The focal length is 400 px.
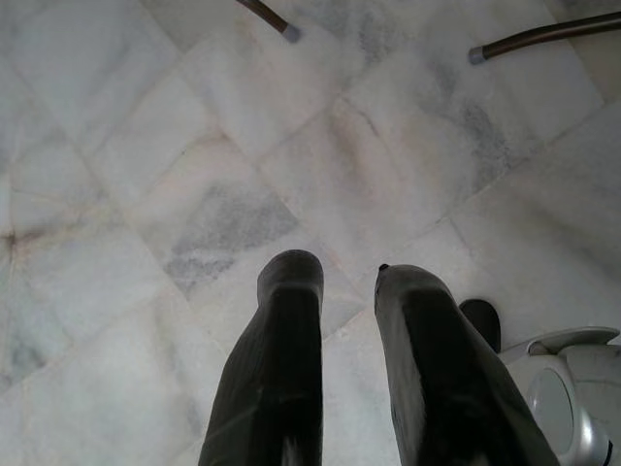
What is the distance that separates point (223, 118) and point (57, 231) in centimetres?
40.8

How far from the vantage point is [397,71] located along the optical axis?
67.9cm

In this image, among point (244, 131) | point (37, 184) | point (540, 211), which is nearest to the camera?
point (540, 211)

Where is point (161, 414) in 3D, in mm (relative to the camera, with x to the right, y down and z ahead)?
(-275, 326, 705)

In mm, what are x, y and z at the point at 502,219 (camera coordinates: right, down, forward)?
(299, -19, 629)

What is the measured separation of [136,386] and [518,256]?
698mm

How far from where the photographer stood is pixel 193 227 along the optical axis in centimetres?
72.4

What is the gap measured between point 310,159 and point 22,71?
70.3 centimetres

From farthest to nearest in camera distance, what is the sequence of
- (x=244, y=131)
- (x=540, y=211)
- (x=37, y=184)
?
(x=37, y=184)
(x=244, y=131)
(x=540, y=211)

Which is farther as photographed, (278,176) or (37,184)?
(37,184)

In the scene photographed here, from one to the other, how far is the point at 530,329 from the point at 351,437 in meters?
0.330

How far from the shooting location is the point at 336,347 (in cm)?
65.7

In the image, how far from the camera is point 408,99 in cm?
67.0

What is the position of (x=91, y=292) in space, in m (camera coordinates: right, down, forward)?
(-0.428, 0.116, 0.755)

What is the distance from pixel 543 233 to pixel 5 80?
1.131 meters

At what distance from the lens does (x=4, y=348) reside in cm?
78.0

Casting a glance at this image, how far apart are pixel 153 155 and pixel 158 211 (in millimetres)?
110

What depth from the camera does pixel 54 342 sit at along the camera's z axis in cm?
76.0

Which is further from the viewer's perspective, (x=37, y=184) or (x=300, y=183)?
(x=37, y=184)

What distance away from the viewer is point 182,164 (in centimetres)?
74.1

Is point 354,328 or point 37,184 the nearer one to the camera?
point 354,328

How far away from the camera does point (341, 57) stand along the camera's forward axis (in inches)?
27.51

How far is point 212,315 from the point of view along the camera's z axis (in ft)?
2.305
